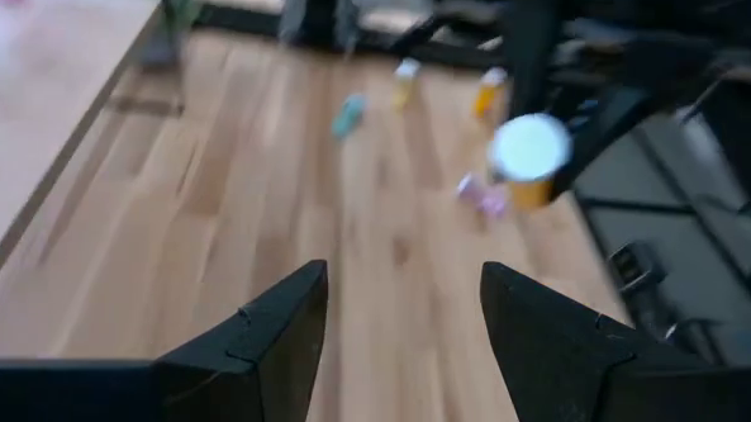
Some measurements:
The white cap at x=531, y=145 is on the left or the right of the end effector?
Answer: right
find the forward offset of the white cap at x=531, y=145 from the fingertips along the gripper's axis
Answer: 75 mm
